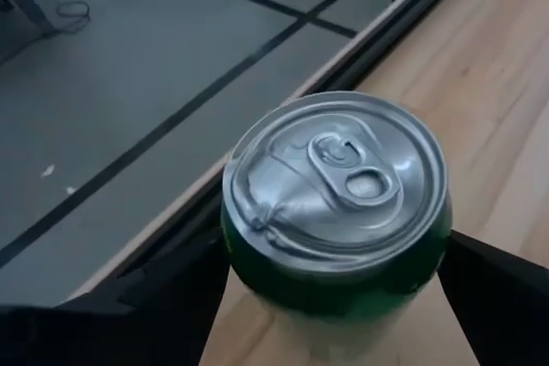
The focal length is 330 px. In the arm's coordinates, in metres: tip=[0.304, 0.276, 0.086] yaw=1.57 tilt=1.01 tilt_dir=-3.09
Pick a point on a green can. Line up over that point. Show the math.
Green can: pixel (333, 198)
Spot straight below the gripper: (336, 243)
Error right in the image ~ -0.001 m
Error up in the image ~ -0.009 m, after correcting for the viewing angle (in raw pixels, the point is above the landing spot)
Image right, in the arm's axes = (cos(yaw), sin(yaw)) = (cos(1.57), sin(1.57)) = (0.001, 1.000)
Image up, in the arm's axes = (-sin(yaw), cos(yaw)) = (-1.000, 0.001)
Move = error right * image right + error up * image up = -0.001 * (0.001, 1.000) + (-0.009) * (-1.000, 0.001) = (0.009, -0.001) m
New position = tip + move = (0.304, 0.276) + (0.009, -0.001) = (0.313, 0.275) m
Length of the move = sqrt(0.009**2 + (-0.001)**2) = 0.009 m
Lined up to begin with (within 0.02 m)? 0.009 < 0.02, so yes
